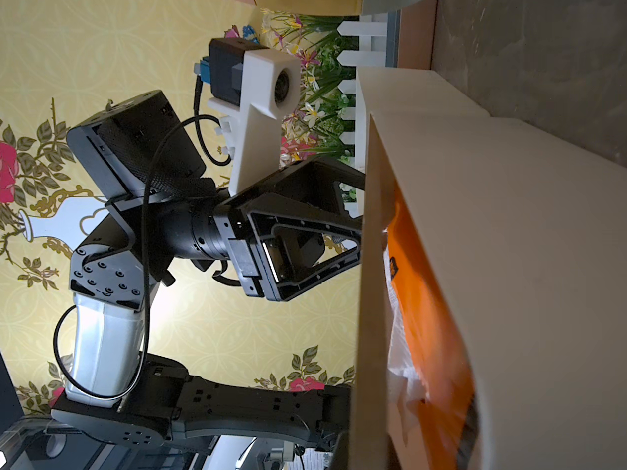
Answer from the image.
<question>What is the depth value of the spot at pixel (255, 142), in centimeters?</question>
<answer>23.8</answer>
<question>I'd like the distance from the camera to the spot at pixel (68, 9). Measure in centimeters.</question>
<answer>65.0</answer>
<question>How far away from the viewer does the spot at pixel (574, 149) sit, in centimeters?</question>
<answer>14.5</answer>
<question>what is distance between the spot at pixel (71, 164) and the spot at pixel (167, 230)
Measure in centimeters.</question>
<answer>55.6</answer>
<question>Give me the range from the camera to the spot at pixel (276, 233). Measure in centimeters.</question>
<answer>22.7</answer>
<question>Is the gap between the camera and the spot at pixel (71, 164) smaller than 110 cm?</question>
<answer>Yes.</answer>
